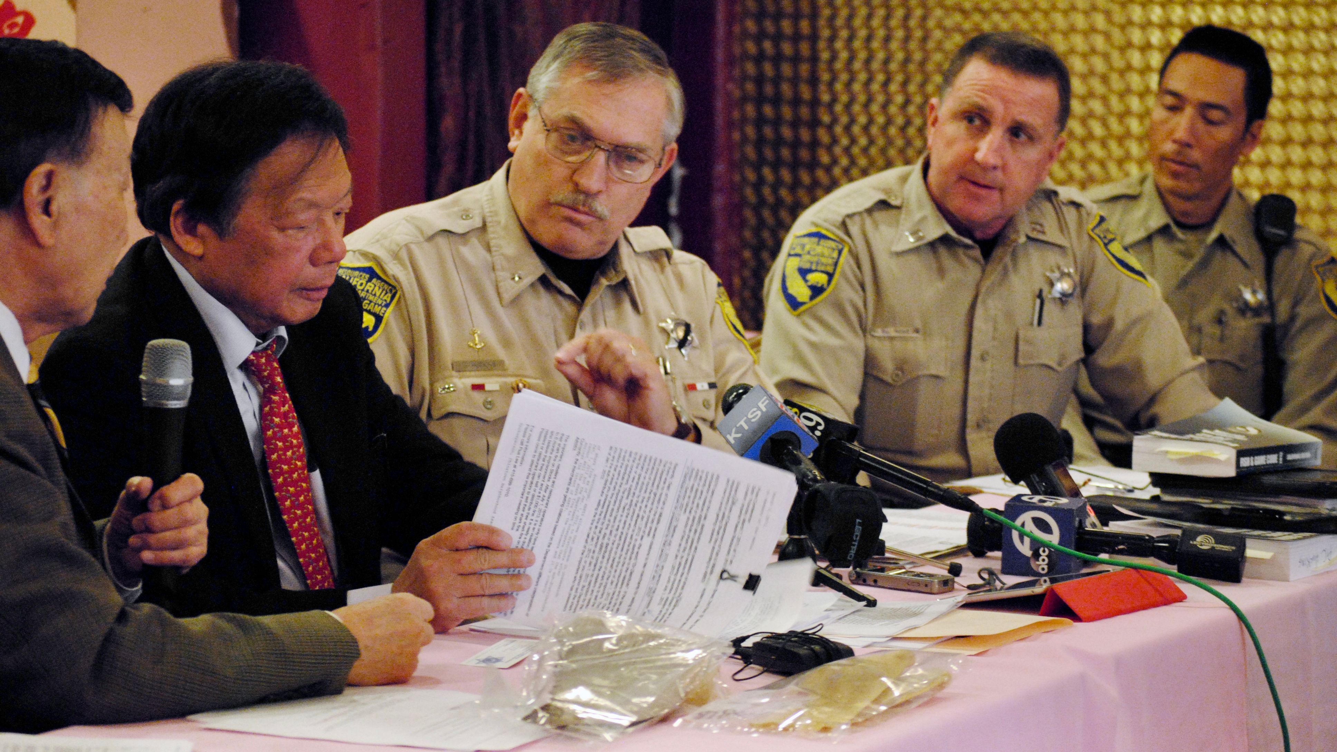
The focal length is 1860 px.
In the actual world, the eyeglasses at (x=587, y=148) is how far from the black handheld microphone at (x=1161, y=548) (meters)? -> Roughly 0.8 m in a straight line.
Estimate depth: the red folder at (x=1110, y=594). Use meters. -> The depth is 1.5 m.
